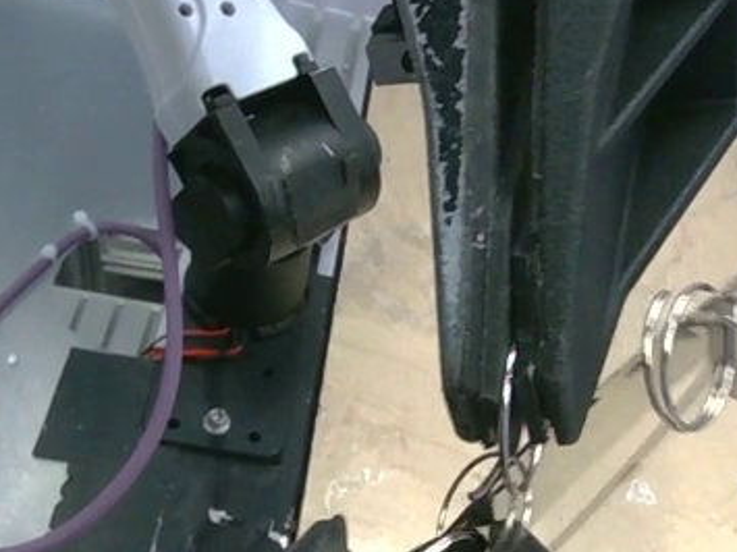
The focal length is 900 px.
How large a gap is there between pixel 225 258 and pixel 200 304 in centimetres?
7.0

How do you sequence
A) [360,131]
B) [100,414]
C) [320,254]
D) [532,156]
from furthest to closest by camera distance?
[320,254], [100,414], [360,131], [532,156]

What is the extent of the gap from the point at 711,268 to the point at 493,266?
0.532m

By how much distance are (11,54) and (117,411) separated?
0.948 ft

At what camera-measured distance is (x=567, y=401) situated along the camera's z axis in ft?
0.359

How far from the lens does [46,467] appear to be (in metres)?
0.428

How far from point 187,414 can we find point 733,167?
17.77 inches

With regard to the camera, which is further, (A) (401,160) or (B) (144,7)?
(A) (401,160)

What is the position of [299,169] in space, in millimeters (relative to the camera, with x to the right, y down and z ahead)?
(-29, -45, 398)

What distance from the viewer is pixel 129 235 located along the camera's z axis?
1.733ft

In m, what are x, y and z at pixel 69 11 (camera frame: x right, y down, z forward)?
(-0.207, -0.183, 0.658)

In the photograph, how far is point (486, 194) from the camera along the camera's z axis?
11.1cm

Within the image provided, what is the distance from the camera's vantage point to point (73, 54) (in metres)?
0.628

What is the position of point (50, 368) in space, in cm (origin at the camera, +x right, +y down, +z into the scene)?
(-16.0, 4.7, 46.4)

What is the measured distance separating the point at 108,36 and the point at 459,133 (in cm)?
58.5

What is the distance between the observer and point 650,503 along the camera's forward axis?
46.8 centimetres

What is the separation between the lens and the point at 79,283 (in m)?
0.501

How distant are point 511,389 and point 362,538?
1.122ft

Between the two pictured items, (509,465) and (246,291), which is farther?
(246,291)

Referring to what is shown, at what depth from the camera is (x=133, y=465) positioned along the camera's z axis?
372 mm

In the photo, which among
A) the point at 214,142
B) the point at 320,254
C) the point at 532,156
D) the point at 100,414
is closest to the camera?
the point at 532,156

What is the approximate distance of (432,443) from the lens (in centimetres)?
47.4

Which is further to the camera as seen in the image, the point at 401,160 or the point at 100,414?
the point at 401,160
